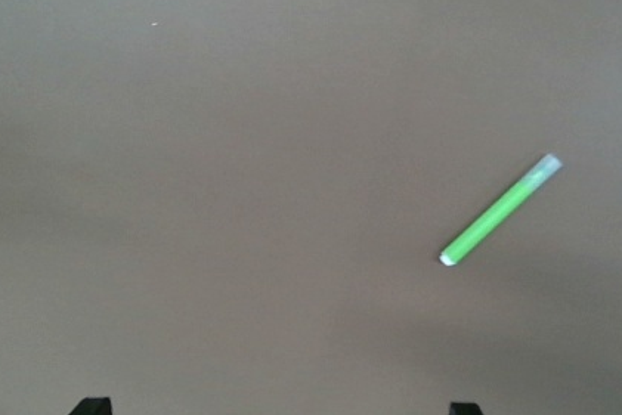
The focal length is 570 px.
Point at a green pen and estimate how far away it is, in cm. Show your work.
Position in the image: (457, 250)
Opposite edges: (443, 263), (555, 158)
Size in the image = sqrt((555 - 443)^2 + (263 - 158)^2) = 154 px
True size: about 13.3 cm
Distance from the camera = focal length * true size / size in the image = 570 * 13.3 / 154 = 49.2 cm
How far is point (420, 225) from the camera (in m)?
0.521
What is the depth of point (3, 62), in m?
0.520
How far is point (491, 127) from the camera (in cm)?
49.6
